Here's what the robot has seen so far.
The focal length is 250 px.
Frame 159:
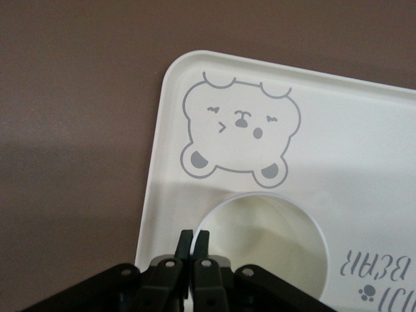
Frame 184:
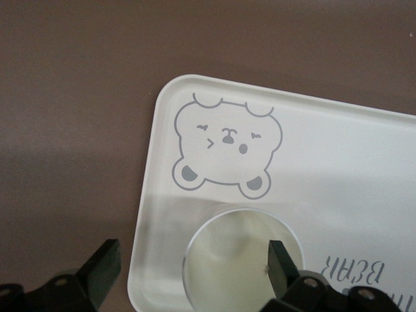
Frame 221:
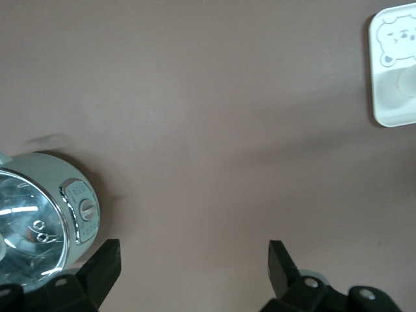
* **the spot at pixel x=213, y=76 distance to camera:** 50.1 centimetres
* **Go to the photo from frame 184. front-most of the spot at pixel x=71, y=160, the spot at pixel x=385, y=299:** the spot at pixel x=385, y=299
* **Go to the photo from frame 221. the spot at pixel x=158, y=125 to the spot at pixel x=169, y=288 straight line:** 38.1 centimetres
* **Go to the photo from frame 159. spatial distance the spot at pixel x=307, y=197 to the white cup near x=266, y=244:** 5.6 centimetres
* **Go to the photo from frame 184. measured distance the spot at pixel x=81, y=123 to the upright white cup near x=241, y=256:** 19.3 centimetres
